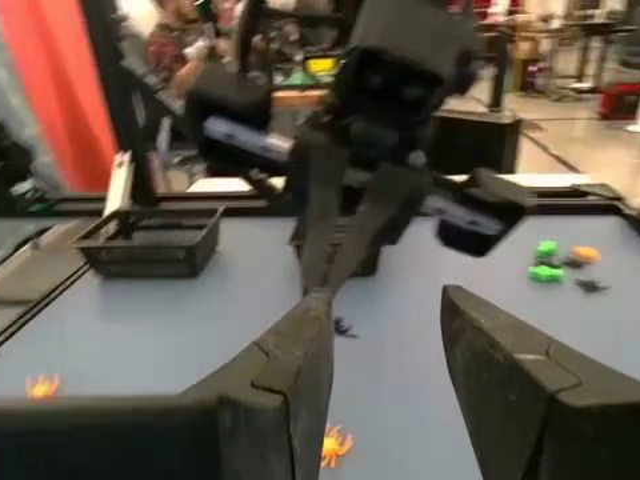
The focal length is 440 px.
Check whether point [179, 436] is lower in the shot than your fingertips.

yes

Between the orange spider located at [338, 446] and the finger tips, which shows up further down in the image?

the orange spider located at [338, 446]

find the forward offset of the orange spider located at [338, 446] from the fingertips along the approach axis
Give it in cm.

13.7 centimetres

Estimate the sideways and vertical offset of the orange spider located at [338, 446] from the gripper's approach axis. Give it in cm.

1.5 centimetres to the left, 18.6 centimetres down

